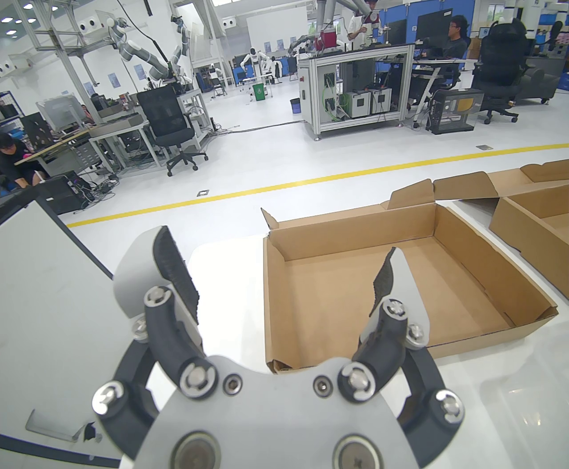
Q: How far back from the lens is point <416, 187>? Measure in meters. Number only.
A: 0.43
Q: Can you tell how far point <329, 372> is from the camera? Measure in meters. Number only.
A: 0.06
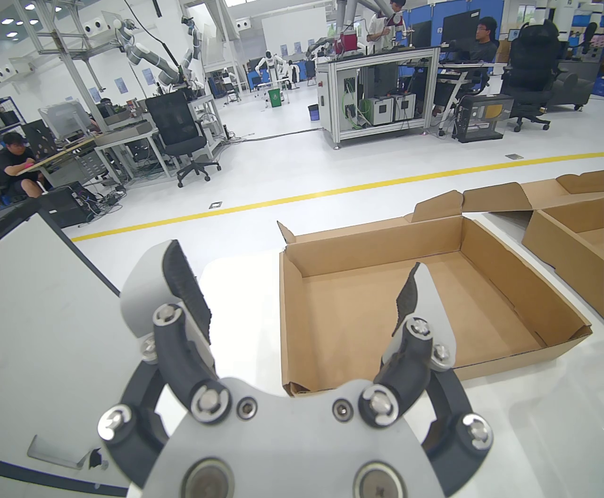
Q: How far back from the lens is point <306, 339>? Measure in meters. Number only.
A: 0.30
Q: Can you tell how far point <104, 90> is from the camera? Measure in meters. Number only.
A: 3.54
